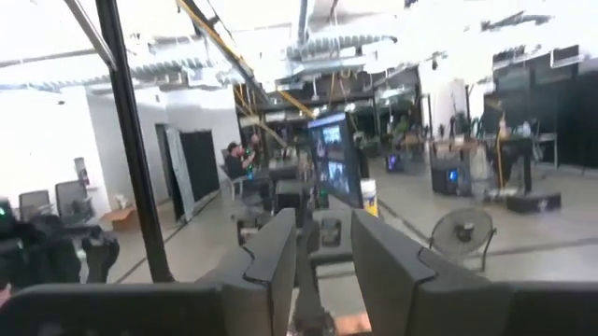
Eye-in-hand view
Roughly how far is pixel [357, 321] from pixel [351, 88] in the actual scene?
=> 18.9 ft
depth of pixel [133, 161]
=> 2.4 ft
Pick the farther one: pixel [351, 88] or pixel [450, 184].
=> pixel [351, 88]
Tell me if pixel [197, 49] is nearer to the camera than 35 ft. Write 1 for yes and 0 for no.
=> 1
